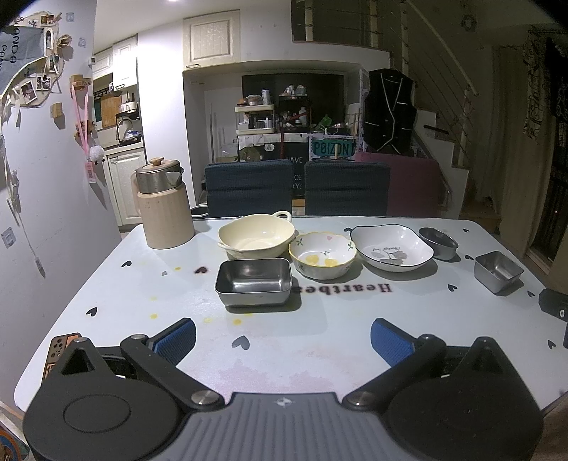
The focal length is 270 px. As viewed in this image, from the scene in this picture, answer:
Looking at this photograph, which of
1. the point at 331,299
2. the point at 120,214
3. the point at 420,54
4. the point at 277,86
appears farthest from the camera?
the point at 120,214

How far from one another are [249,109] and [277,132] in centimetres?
32.6

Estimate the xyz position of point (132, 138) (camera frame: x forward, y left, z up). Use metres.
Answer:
(2.052, 1.468, 1.155)

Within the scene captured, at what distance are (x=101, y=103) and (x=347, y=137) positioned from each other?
2.797m

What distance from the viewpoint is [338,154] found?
6.946ft

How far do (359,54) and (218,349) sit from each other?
2.282 m

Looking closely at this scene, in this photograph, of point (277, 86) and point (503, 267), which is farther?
point (277, 86)

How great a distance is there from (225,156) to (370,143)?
146.6 centimetres

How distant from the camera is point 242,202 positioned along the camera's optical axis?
1171 mm

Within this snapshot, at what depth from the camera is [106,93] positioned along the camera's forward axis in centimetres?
206.1

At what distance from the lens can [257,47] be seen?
1600 mm

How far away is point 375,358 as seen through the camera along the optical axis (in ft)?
1.245

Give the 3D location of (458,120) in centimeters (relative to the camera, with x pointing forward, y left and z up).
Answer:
(179.0, -159.9, 126.3)

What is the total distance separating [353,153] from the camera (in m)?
2.105

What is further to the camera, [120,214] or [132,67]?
[120,214]

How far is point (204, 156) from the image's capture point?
2422 millimetres

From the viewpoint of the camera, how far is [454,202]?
2.266 meters
